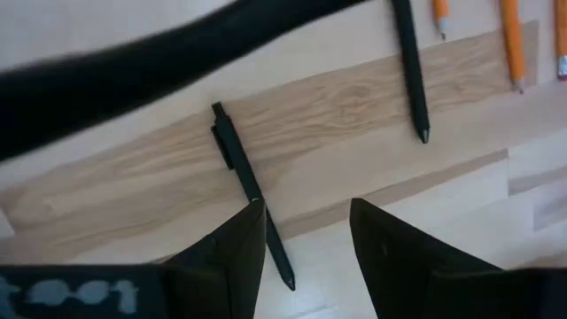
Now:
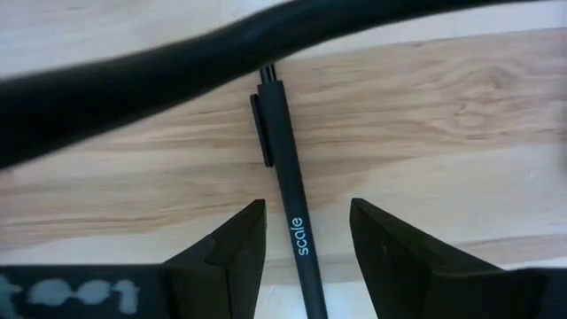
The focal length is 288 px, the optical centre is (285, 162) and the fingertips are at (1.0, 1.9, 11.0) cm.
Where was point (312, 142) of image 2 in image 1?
[255, 148]
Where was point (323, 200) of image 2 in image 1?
[269, 184]
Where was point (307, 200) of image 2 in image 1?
[259, 186]
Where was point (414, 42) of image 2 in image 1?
[303, 78]
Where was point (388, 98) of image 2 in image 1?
[296, 113]
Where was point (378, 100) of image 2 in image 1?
[291, 116]
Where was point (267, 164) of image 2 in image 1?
[229, 168]
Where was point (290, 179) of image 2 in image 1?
[246, 175]
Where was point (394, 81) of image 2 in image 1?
[298, 103]
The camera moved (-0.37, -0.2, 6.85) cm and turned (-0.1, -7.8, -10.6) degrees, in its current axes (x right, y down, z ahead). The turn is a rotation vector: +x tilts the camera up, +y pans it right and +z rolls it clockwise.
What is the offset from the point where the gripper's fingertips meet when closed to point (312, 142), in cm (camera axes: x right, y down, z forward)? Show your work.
Same point in image 1: (255, 148)
Lens distortion: small
Without the rotation = (255, 148) rotated by (0.1, 7.8, 10.6) degrees = (297, 146)
Disparity in x = 297 - 312 = -15 px
Pixels from centre = 297 - 285 = 12 px
Depth = (focal length · move right - pixels from centre · move ahead) / disparity = (288 · (-0.37) - 12 · 6.85) / (-15) = (-106.56 - 82.2) / (-15) = -188.76 / (-15) = 12.6 cm
Right of the camera = (x - centre x) · depth / focal length = (312 - 285) · 12.6 / 288 = 1.2 cm
Down from the camera = (y - centre y) · depth / focal length = (142 - 162) · 12.6 / 288 = -0.9 cm
Offset = (right, down, depth) - fingertips = (1.2, -0.9, 12.6) - (1.0, 1.9, 11.0) = (0.2, -2.8, 1.6) cm
Between the fingers? no
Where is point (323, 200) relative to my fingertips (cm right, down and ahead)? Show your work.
Same point in image 1: (269, 184)
Lens distortion: small
Without the rotation = (269, 184) rotated by (0.1, 7.8, 10.6) degrees = (304, 184)
Disparity in x = 304 - 323 = -19 px
Pixels from centre = 304 - 285 = 19 px
Depth = (focal length · move right - pixels from centre · move ahead) / disparity = (288 · (-0.37) - 19 · 6.85) / (-19) = (-106.56 - 130.15) / (-19) = -236.71 / (-19) = 12.5 cm
Right of the camera = (x - centre x) · depth / focal length = (323 - 285) · 12.5 / 288 = 1.6 cm
Down from the camera = (y - centre y) · depth / focal length = (200 - 162) · 12.5 / 288 = 1.6 cm
Offset = (right, down, depth) - fingertips = (1.6, 1.6, 12.5) - (1.0, 1.9, 11.0) = (0.6, -0.3, 1.5) cm
Between the fingers? no
